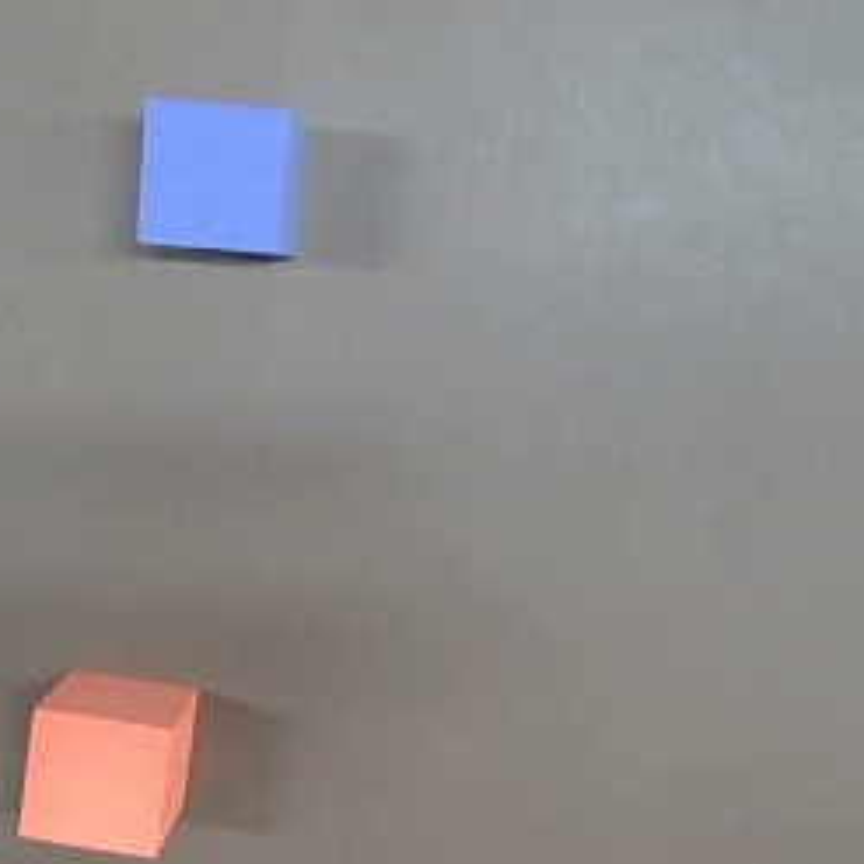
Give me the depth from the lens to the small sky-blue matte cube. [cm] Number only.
56.1

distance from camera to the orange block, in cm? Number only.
59.2

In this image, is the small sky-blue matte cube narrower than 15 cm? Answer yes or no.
Yes.

